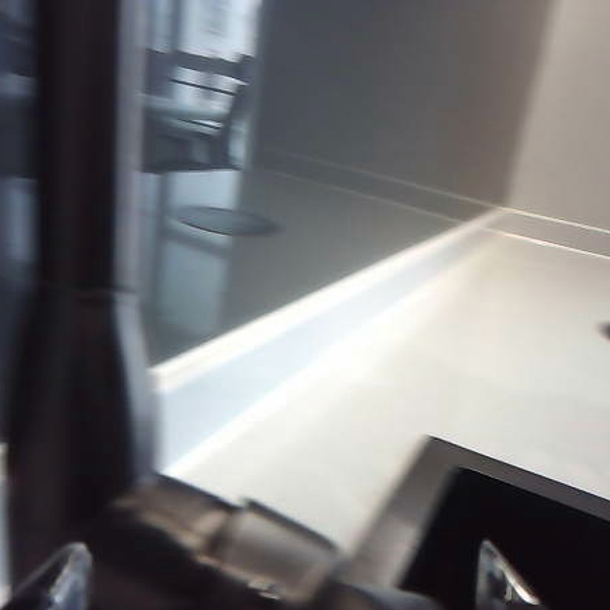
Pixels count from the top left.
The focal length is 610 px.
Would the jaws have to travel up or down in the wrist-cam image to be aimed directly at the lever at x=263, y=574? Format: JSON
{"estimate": "down"}

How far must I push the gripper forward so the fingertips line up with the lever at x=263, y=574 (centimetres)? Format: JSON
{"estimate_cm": 3.3}

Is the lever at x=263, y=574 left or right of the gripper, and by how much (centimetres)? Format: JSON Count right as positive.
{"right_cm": -0.9}

